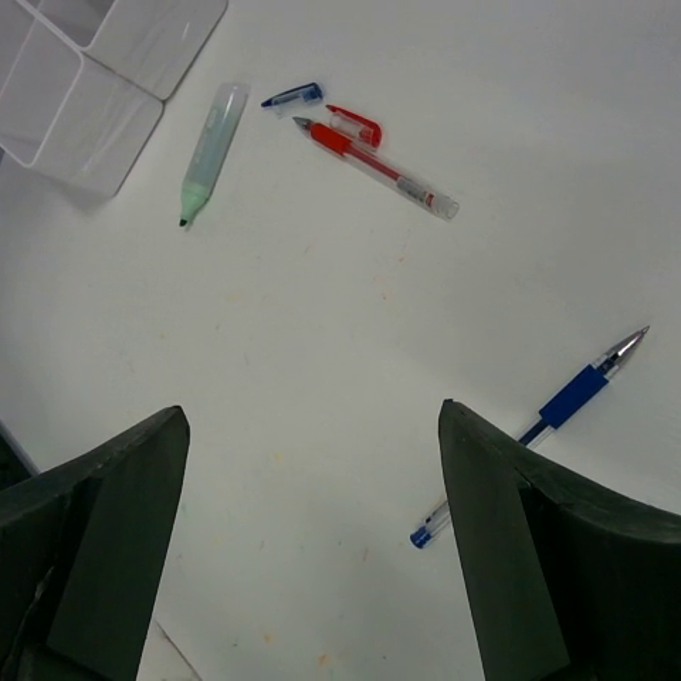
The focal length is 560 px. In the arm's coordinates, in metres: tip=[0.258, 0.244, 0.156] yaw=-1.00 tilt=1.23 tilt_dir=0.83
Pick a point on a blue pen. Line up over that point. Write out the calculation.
Blue pen: pixel (595, 375)
Going straight down, the gripper lands at: (493, 449)
Offset right in the image ≈ 0.047 m
Offset up in the image ≈ 0.026 m
Image right, in the arm's axes = (cos(yaw), sin(yaw)) = (cos(-1.00), sin(-1.00)) = (0.540, -0.841)
Image up, in the arm's axes = (-sin(yaw), cos(yaw)) = (0.841, 0.540)
Move = offset right * image right + offset up * image up = 0.047 * (0.540, -0.841) + 0.026 * (0.841, 0.540) = (0.047, -0.025) m
Target = tip + move = (0.258, 0.244) + (0.047, -0.025) = (0.305, 0.219) m
Length of the move = sqrt(0.047^2 + (-0.025)^2) = 0.053 m
Lined up already (within 0.02 m)? 0.053 >= 0.02, so no
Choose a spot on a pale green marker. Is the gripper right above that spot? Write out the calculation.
Pale green marker: pixel (226, 109)
Going straight down, the gripper lands at: (493, 449)
Offset right in the image ≈ -0.154 m
Offset up in the image ≈ 0.236 m
Image right, in the arm's axes = (cos(yaw), sin(yaw)) = (cos(-1.00), sin(-1.00)) = (0.540, -0.841)
Image up, in the arm's axes = (-sin(yaw), cos(yaw)) = (0.841, 0.540)
Move = offset right * image right + offset up * image up = -0.154 * (0.540, -0.841) + 0.236 * (0.841, 0.540) = (0.115, 0.257) m
Target = tip + move = (0.258, 0.244) + (0.115, 0.257) = (0.373, 0.501) m
Length of the move = sqrt(0.115^2 + 0.257^2) = 0.282 m
Lined up (within 0.02 m)? 0.282 >= 0.02, so no
